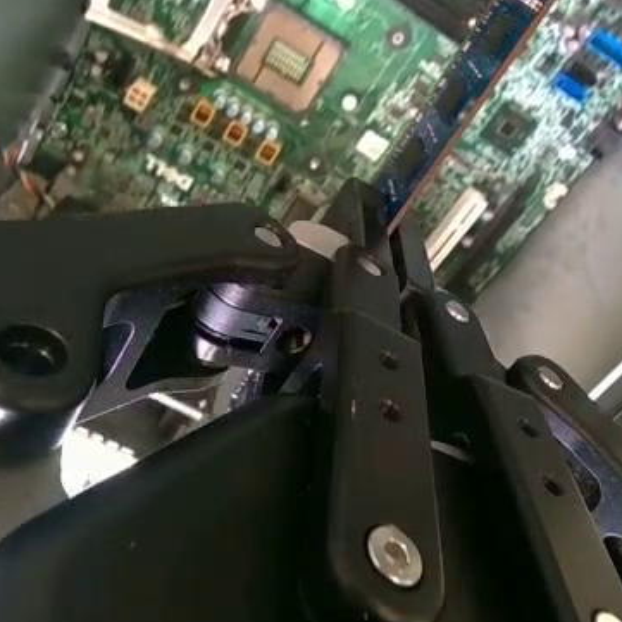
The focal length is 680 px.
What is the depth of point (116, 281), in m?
0.09
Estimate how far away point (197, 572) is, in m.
0.06
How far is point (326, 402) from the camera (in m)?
0.09
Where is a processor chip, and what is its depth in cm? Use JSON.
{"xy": [292, 57], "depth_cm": 32.6}
